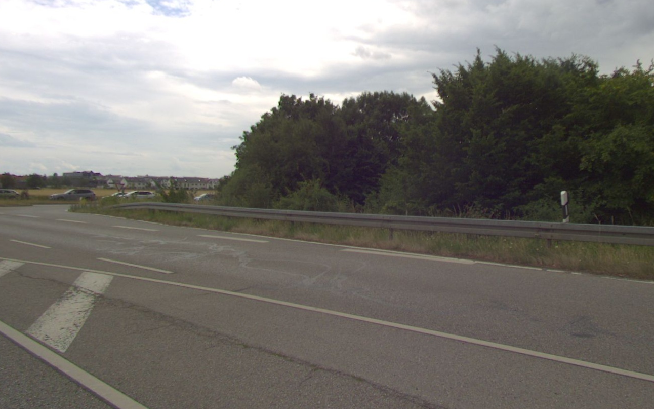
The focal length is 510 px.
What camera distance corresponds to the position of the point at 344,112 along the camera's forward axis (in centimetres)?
3748

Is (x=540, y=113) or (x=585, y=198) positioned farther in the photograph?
(x=540, y=113)

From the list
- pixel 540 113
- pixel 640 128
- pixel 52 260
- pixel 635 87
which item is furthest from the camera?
pixel 540 113

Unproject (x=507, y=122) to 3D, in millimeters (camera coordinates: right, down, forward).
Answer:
(6142, -2696, 16671)

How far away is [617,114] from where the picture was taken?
16.2 meters

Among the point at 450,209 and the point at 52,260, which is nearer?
the point at 52,260

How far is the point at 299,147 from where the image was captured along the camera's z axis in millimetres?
25316

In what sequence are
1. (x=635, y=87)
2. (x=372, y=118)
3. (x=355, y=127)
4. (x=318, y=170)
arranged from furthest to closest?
(x=372, y=118), (x=355, y=127), (x=318, y=170), (x=635, y=87)

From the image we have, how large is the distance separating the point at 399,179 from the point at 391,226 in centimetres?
869

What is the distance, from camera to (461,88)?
19125 millimetres

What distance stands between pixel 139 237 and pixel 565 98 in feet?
48.8

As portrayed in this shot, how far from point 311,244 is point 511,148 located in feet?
26.7

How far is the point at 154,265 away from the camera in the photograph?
31.9 feet

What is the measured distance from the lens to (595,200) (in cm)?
1324

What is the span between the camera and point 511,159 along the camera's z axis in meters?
16.8

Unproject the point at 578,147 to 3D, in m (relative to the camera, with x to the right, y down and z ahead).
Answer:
(8.30, -1.83, 16.10)

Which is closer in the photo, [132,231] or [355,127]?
[132,231]

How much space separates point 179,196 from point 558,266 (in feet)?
72.3

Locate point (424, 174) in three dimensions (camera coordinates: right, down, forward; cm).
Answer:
(353, -107, 1791)

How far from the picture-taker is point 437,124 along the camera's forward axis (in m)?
17.5

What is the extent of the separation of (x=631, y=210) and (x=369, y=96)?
1046 inches

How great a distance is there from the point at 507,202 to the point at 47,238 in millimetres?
14469

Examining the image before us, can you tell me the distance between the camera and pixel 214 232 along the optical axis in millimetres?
16892
